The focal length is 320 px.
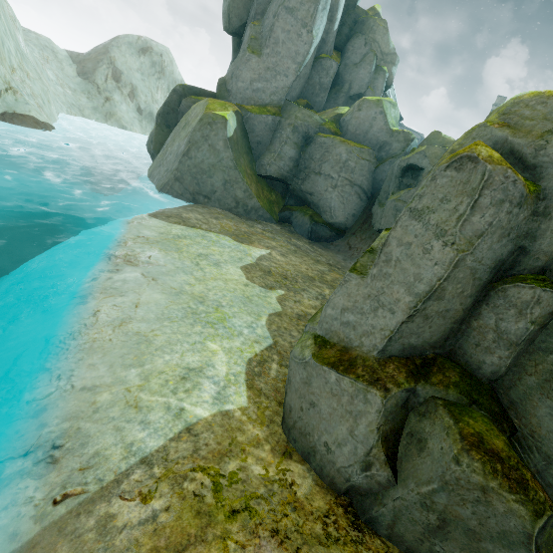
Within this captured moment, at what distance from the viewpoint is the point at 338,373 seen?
14.5ft

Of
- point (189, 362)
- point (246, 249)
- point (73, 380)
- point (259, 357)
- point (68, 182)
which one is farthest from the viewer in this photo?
point (68, 182)

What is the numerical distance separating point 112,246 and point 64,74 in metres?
44.1

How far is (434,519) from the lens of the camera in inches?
137

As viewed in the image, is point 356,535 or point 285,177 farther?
point 285,177

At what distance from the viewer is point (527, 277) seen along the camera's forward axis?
3831 millimetres

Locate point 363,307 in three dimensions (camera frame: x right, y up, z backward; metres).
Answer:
(1.28, -0.45, -4.64)

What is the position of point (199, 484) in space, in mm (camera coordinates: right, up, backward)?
(-897, -2462, -3964)

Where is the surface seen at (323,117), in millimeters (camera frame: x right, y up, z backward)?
(3167, 10682, -20686)

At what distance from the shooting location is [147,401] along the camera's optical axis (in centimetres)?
509

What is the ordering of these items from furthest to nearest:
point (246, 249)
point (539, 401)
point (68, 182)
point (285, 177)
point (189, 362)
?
point (68, 182)
point (285, 177)
point (246, 249)
point (189, 362)
point (539, 401)

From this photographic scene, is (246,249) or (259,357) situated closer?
(259,357)

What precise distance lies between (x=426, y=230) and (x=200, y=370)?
14.7 feet

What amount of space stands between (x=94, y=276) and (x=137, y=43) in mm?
54673

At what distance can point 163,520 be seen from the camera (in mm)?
3581

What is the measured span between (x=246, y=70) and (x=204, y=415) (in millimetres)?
20042

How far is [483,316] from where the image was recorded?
4.05 metres

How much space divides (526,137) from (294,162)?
16444 millimetres

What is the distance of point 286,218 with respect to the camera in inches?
790

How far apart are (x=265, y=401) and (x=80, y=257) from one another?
7.16 m

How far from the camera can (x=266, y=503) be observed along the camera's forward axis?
3937 mm

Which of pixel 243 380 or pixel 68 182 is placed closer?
pixel 243 380

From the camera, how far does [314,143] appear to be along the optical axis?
18.6 meters
